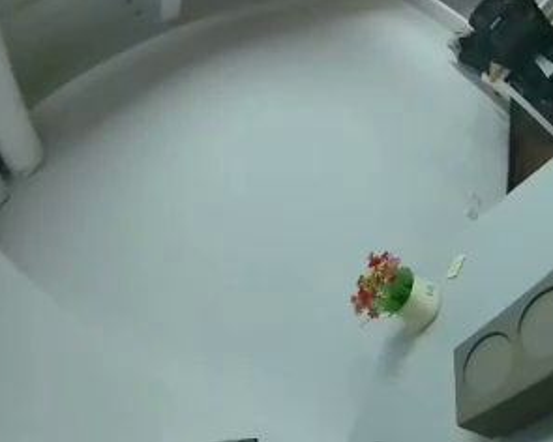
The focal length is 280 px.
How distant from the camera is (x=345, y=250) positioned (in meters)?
1.209

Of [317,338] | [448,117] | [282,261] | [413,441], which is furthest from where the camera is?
[448,117]

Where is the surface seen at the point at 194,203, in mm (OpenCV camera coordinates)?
(-331, -75, 1251)

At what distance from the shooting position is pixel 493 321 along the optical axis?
0.246 m

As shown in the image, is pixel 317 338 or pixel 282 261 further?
pixel 282 261

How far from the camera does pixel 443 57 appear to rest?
2.951 m

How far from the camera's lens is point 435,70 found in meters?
2.617

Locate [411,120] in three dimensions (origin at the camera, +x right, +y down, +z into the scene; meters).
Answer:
(0.892, -0.766, 1.896)

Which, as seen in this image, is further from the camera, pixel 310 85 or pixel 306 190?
pixel 310 85

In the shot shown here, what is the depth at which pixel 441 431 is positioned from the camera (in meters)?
0.289

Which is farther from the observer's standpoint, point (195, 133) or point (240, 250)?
point (195, 133)

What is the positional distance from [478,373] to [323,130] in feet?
5.116

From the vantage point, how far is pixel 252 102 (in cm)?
165.4

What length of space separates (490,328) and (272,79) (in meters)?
1.868

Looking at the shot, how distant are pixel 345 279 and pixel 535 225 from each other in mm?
834

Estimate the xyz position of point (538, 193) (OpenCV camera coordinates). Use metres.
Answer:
(0.476, -0.085, 0.390)

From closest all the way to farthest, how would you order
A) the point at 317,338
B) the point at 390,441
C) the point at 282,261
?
the point at 390,441
the point at 317,338
the point at 282,261

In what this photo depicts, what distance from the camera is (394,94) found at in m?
2.045

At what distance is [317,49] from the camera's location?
7.085 ft

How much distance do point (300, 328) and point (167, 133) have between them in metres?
1.080

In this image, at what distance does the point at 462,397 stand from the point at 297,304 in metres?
0.847

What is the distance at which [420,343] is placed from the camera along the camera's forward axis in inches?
20.42

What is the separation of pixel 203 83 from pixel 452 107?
2.003m
